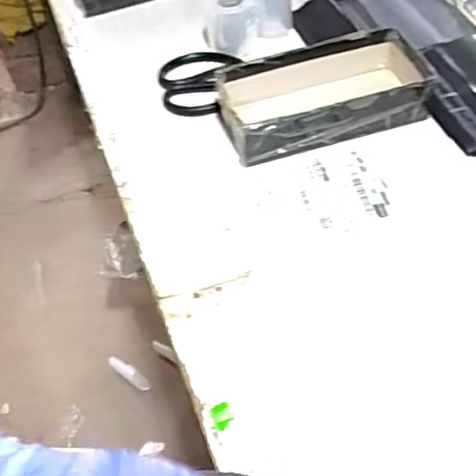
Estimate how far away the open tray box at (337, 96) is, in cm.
65.1
